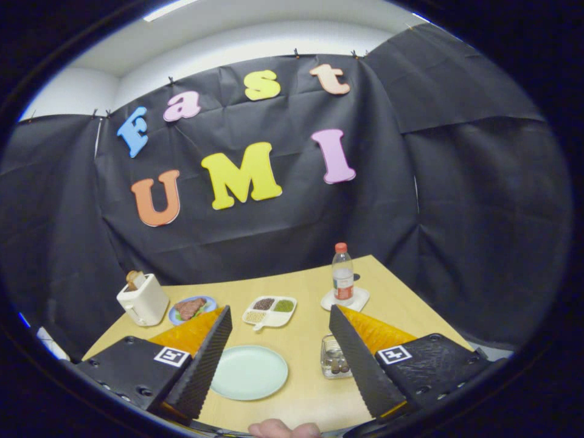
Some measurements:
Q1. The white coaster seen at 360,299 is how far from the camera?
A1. Roughly 53.9 cm.

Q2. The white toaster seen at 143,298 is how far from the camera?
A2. Roughly 45.9 cm.

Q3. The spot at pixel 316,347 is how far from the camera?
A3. Roughly 38.1 cm.

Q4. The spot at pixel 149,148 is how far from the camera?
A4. Roughly 83.1 cm.

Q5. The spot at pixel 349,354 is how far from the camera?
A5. Roughly 8.5 cm.

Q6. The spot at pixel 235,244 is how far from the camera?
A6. Roughly 94.9 cm.

